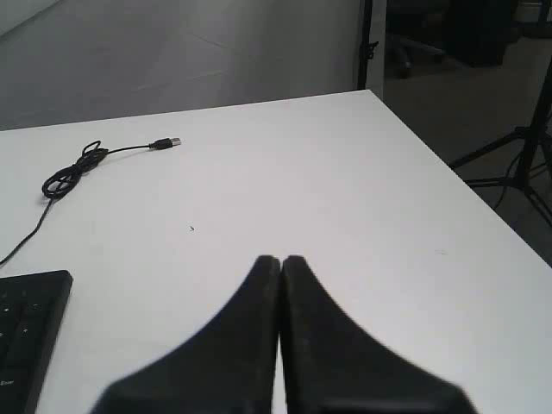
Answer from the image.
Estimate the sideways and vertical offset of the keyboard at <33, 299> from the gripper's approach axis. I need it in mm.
It's 183 mm left and 118 mm down in the gripper's frame.
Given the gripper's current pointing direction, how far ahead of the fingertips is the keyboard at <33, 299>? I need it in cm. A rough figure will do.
It's 18 cm.
